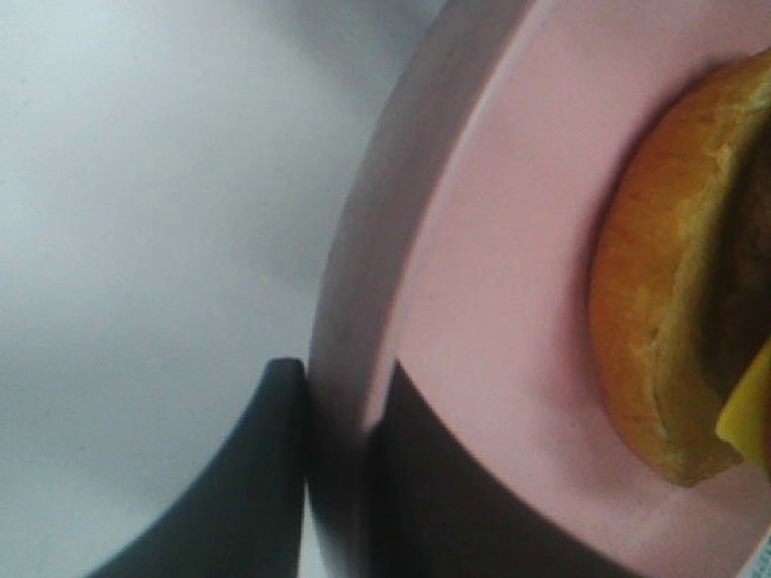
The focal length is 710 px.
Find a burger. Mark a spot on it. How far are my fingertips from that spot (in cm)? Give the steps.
Where the fingertips would meet: pixel (319, 407), depth ≈ 12.0 cm
Burger: pixel (658, 290), depth ≈ 13.8 cm
Forward = object depth - fingertip depth = 13.8 - 12.0 = 1.8 cm
Right of the fingertips ≈ 6.6 cm
Down from the fingertips ≈ -1.8 cm
Straight-line distance = √(forward² + right² + down²) = √(1.8² + 6.6² + (-1.8)²) = 7.1 cm
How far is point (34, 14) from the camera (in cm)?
19.1
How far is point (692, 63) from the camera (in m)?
0.142
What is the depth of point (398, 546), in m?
0.079
